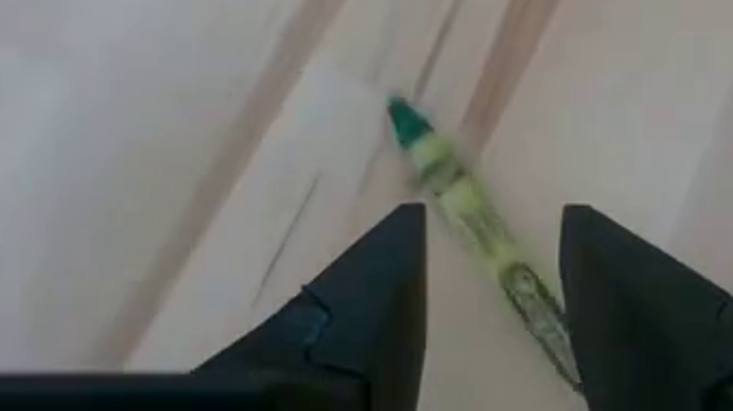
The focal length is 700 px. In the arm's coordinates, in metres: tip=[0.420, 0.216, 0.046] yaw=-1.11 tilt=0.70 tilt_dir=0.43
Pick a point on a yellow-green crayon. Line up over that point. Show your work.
Yellow-green crayon: pixel (470, 215)
Going straight down, the gripper lands at: (485, 272)
Error right in the image ≈ -0.003 m
Error up in the image ≈ 0.012 m
Image right, in the arm's axes = (cos(yaw), sin(yaw)) = (cos(-1.11), sin(-1.11)) = (0.445, -0.896)
Image up, in the arm's axes = (-sin(yaw), cos(yaw)) = (0.896, 0.445)
Move = error right × image right + error up × image up = -0.003 × (0.445, -0.896) + 0.012 × (0.896, 0.445) = (0.009, 0.008) m
New position = tip + move = (0.420, 0.216) + (0.009, 0.008) = (0.429, 0.224) m
Distance to move = √(0.009² + 0.008²) = 0.012 m
Lined up already (within 0.02 m)? 0.012 < 0.02, so yes
